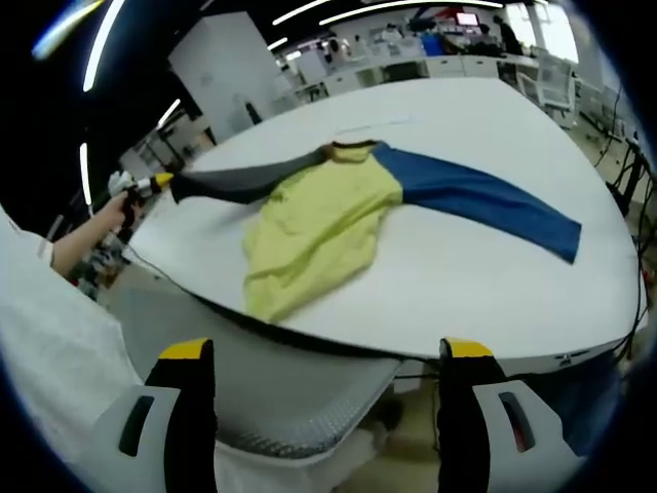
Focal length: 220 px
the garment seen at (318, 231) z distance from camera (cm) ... 32.9
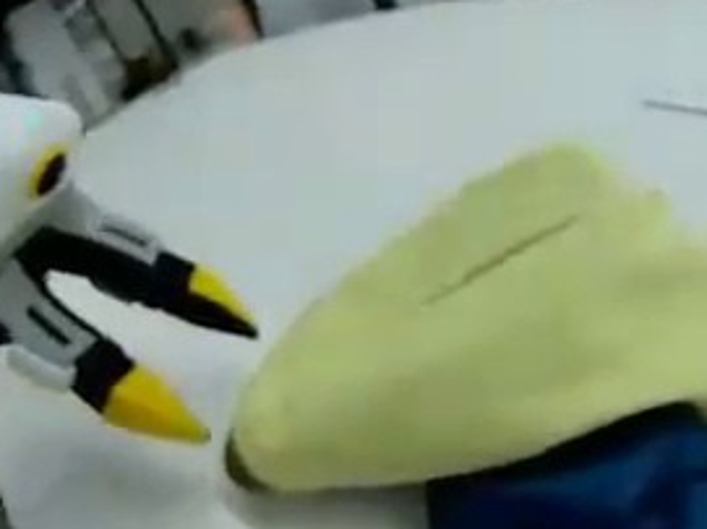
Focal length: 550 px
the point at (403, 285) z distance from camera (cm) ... 24.0
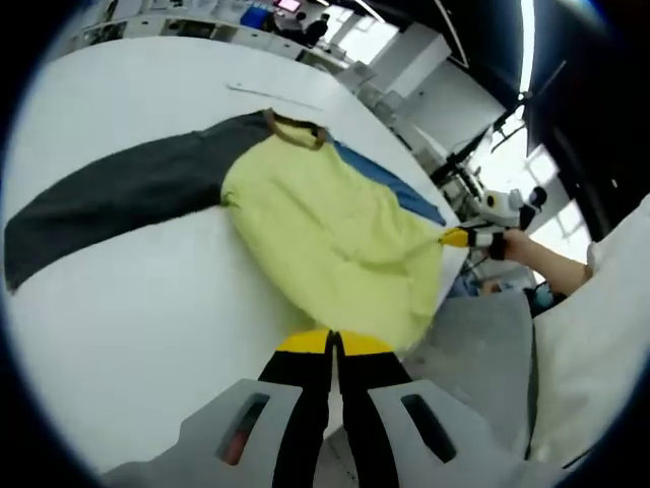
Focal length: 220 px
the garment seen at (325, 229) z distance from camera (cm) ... 26.2
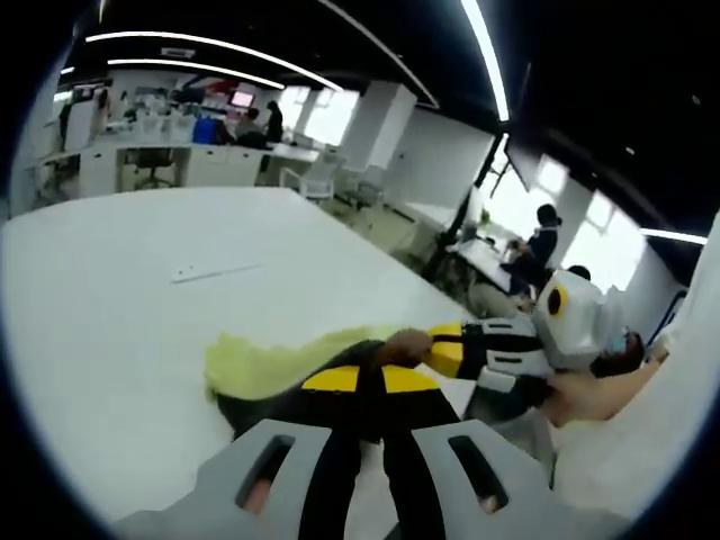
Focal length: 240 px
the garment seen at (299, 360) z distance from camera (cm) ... 34.9
